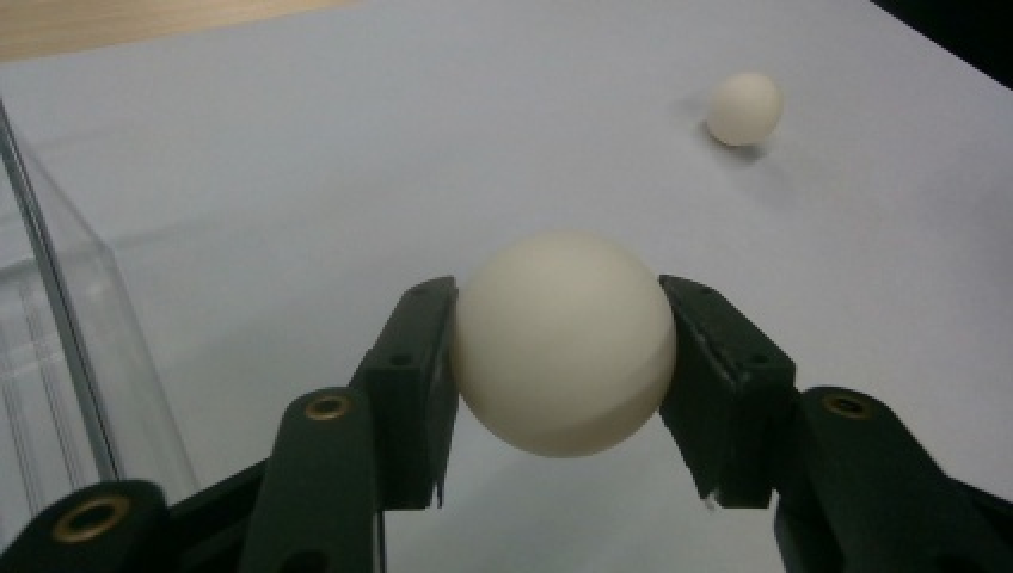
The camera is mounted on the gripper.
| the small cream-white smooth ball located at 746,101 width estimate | 3.7 centimeters. |
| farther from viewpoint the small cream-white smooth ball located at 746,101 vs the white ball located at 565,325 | The small cream-white smooth ball. |
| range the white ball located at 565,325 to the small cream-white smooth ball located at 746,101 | 26.1 centimeters. |
